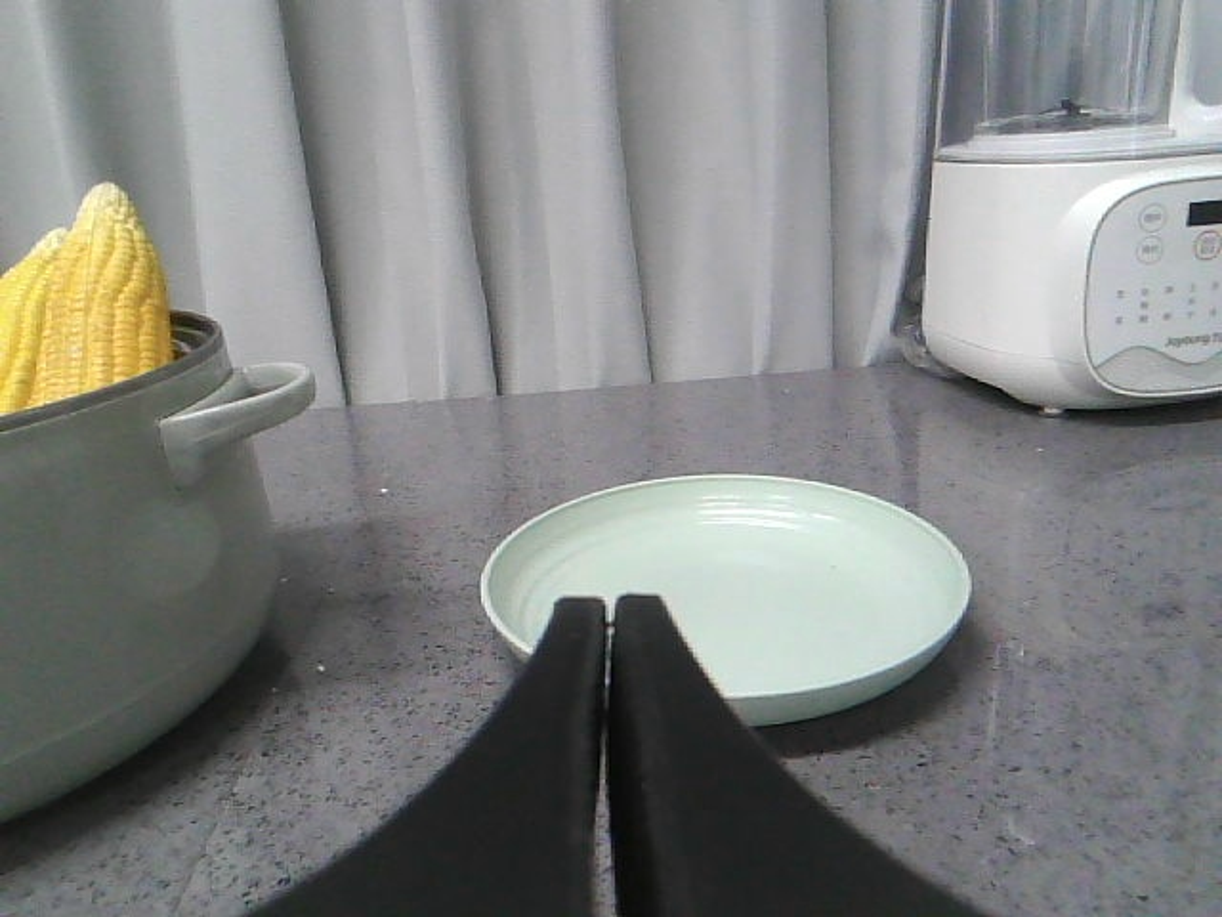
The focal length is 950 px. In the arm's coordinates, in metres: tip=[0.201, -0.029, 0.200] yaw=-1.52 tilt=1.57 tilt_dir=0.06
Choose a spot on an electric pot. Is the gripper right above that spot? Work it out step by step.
Electric pot: pixel (138, 558)
Going straight down, the gripper lands: below the image
Offset right in the image ~ -0.157 m
Offset up in the image ~ 0.175 m
Image right, in the arm's axes = (cos(yaw), sin(yaw)) = (cos(-1.52), sin(-1.52)) = (0.051, -0.999)
Image up, in the arm's axes = (-sin(yaw), cos(yaw)) = (0.999, 0.051)
Move = offset right * image right + offset up * image up = -0.157 * (0.051, -0.999) + 0.175 * (0.999, 0.051) = (0.167, 0.166) m
Goal = tip + move = (0.201, -0.029) + (0.167, 0.166) = (0.368, 0.137) m
Distance to move = sqrt(0.167**2 + 0.166**2) = 0.235 m
Lined up (within 0.02 m)? 0.235 >= 0.02, so no
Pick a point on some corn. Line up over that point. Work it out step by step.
Corn: pixel (107, 304)
Going straight down, the gripper lands: below the image
Offset right in the image ~ -0.199 m
Offset up in the image ~ 0.270 m
Image right, in the arm's axes = (cos(yaw), sin(yaw)) = (cos(-1.52), sin(-1.52)) = (0.051, -0.999)
Image up, in the arm's axes = (-sin(yaw), cos(yaw)) = (0.999, 0.051)
Move = offset right * image right + offset up * image up = -0.199 * (0.051, -0.999) + 0.270 * (0.999, 0.051) = (0.260, 0.213) m
Goal = tip + move = (0.201, -0.029) + (0.260, 0.213) = (0.461, 0.184) m
Distance to move = sqrt(0.260**2 + 0.213**2) = 0.336 m
Lined up before the move (within 0.02 m)? 0.336 >= 0.02, so no
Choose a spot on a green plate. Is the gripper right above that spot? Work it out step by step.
Green plate: pixel (812, 593)
Going straight down, the gripper lands: below the image
Offset right in the image ~ 0.081 m
Offset up in the image ~ 0.263 m
Image right, in the arm's axes = (cos(yaw), sin(yaw)) = (cos(-1.52), sin(-1.52)) = (0.051, -0.999)
Image up, in the arm's axes = (-sin(yaw), cos(yaw)) = (0.999, 0.051)
Move = offset right * image right + offset up * image up = 0.081 * (0.051, -0.999) + 0.263 * (0.999, 0.051) = (0.267, -0.068) m
Goal = tip + move = (0.201, -0.029) + (0.267, -0.068) = (0.468, -0.097) m
Distance to move = sqrt(0.267**2 + (-0.068)**2) = 0.276 m
Lined up (within 0.02 m)? 0.276 >= 0.02, so no
